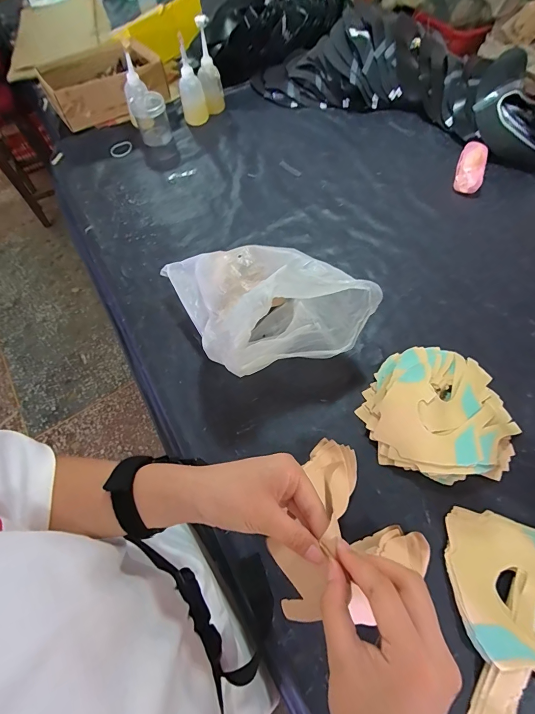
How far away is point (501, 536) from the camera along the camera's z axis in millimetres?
457

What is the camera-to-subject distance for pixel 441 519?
474 millimetres

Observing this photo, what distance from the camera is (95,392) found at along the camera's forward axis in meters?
1.39

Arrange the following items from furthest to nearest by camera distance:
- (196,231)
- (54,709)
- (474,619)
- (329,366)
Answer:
(196,231), (329,366), (474,619), (54,709)

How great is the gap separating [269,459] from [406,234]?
25.16 inches

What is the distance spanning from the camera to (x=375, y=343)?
603 millimetres

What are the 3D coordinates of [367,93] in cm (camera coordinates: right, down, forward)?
(26.7, -70.0, 89.6)

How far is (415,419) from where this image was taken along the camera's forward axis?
0.49 meters

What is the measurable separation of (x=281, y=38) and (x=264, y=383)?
101.9cm

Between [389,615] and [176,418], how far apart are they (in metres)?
0.41

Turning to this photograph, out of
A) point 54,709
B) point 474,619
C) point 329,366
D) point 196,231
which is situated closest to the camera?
point 54,709

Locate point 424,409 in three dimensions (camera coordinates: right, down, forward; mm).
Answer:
(231, 77, 494)

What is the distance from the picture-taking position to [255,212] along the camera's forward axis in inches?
29.87

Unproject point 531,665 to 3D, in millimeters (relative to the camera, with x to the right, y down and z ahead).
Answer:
(298, 348, 381)

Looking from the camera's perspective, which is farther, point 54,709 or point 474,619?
point 474,619

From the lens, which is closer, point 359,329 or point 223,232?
point 359,329

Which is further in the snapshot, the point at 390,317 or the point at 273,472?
the point at 390,317

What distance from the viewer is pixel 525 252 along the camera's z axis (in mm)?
692

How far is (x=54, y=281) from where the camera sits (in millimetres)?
1653

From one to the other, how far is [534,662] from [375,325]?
0.48 m

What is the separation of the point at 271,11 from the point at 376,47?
1.028 ft

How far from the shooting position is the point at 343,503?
0.44m

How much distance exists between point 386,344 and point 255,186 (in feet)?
1.62
